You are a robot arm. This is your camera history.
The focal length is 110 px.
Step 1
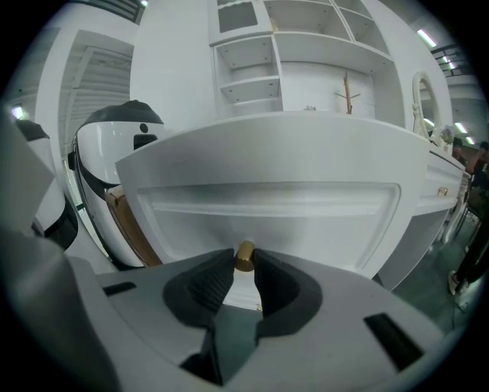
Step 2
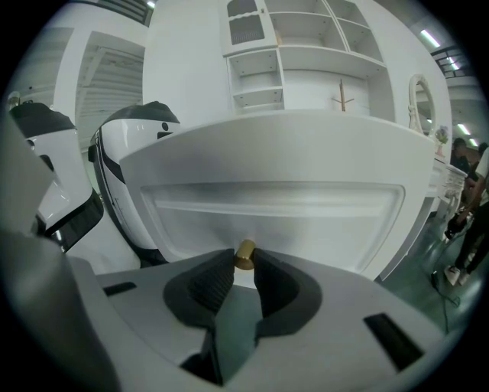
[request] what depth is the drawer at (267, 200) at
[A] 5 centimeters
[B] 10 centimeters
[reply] B
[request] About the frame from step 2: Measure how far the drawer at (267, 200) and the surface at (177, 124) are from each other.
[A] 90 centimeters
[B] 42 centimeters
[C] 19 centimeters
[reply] A
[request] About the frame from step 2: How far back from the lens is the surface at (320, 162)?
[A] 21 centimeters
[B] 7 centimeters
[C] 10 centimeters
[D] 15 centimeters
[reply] B
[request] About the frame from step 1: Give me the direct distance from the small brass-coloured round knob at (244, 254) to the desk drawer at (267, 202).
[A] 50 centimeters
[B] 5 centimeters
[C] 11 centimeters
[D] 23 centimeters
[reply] B
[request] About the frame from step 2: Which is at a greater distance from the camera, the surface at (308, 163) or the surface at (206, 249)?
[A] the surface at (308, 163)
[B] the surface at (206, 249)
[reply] B
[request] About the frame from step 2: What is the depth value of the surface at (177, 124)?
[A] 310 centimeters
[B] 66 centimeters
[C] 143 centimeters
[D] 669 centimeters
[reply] B
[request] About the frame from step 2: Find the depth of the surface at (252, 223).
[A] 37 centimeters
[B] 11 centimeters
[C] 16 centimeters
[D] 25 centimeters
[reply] B
